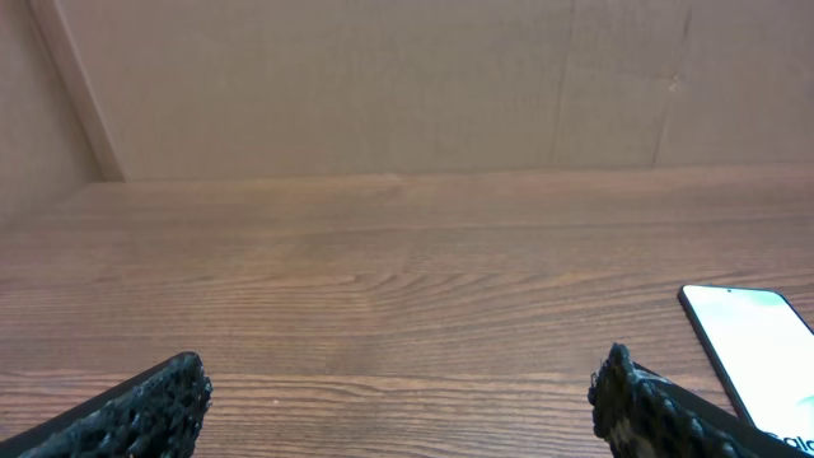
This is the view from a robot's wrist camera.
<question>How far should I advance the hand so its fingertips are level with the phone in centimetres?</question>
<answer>16.7 cm.</answer>
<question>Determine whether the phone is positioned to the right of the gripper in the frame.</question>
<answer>Yes.</answer>
